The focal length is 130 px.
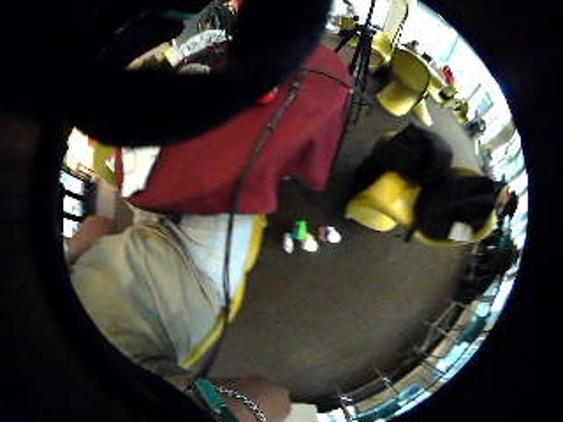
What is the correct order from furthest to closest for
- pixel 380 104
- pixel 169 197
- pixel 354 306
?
pixel 380 104, pixel 354 306, pixel 169 197

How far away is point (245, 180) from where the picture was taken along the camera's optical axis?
0.678 ft

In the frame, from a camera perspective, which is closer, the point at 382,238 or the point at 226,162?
the point at 226,162

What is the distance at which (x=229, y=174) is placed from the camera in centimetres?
19.6

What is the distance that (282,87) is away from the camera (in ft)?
0.72

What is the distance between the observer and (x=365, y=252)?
2.928ft

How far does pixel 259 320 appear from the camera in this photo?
841 mm

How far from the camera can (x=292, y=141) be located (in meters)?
0.21

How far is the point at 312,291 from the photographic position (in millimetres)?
865

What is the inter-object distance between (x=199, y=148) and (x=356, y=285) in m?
1.20

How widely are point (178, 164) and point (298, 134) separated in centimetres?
22.6

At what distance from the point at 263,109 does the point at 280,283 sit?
103.9 cm

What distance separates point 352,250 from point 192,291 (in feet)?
3.28

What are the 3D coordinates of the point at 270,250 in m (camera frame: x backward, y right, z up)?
(-0.959, -0.117, -0.355)

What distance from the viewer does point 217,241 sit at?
32.3 cm

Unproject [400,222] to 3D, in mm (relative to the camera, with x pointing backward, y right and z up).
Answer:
(-477, 518, -87)

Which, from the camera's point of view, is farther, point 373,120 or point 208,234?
point 373,120

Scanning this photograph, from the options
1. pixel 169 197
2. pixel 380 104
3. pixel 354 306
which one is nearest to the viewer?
pixel 169 197

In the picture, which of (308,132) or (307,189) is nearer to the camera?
(308,132)

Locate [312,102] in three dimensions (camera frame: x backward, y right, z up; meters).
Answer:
(-0.212, 0.051, 0.192)

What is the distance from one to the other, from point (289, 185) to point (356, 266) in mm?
821

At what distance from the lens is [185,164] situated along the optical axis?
0.20 meters

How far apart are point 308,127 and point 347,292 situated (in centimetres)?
112.0
